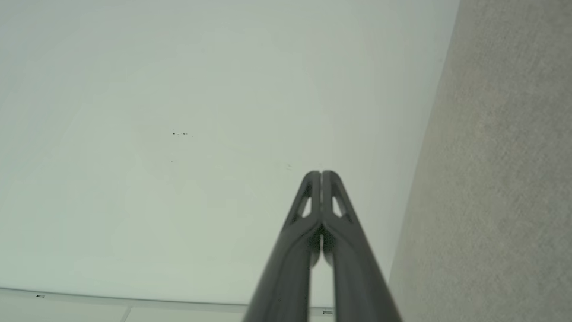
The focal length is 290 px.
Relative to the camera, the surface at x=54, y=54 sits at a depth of 583 mm.
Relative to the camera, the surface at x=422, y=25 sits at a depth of 486 mm.
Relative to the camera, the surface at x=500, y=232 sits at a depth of 195 mm.
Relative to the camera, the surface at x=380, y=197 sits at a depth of 652 mm.
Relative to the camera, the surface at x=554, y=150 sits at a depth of 148 mm.
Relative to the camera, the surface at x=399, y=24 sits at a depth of 492 mm.
